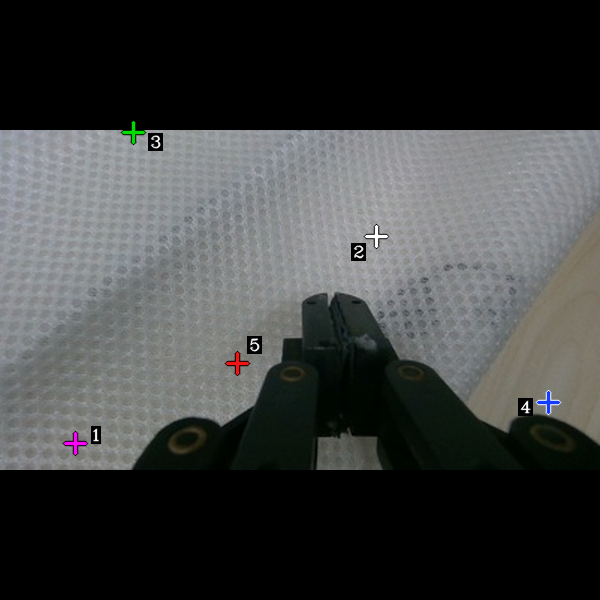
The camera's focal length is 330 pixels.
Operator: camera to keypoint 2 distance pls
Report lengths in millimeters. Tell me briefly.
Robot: That's 134 millimeters.
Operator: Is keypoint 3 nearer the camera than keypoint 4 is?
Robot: no
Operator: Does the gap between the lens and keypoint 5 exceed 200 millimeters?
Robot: no
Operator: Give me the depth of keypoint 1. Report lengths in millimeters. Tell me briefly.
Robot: Close to 90 millimeters.
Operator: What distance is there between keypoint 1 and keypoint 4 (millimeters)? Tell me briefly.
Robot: Just about 152 millimeters.
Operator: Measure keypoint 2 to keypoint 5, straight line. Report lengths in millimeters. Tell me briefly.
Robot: I'd say 75 millimeters.
